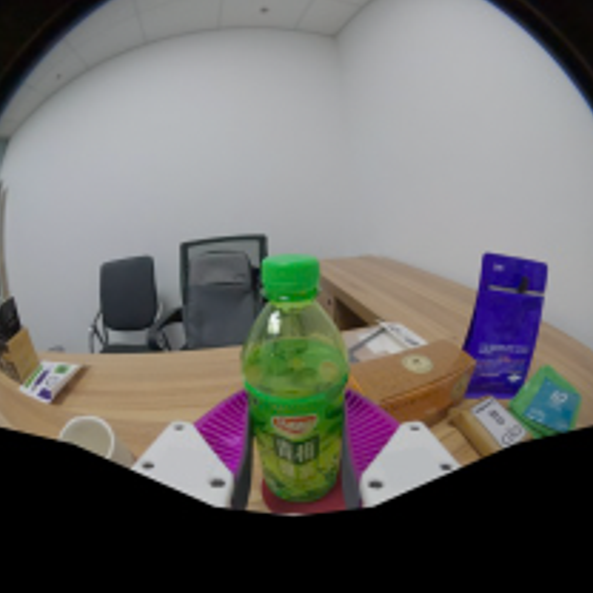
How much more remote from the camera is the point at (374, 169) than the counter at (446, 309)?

about 621 mm

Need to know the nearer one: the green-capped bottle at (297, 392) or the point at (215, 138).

the green-capped bottle at (297, 392)

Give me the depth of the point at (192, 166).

about 1201 mm

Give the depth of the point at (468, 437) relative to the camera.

about 188 mm

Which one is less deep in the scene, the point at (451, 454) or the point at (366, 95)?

the point at (451, 454)

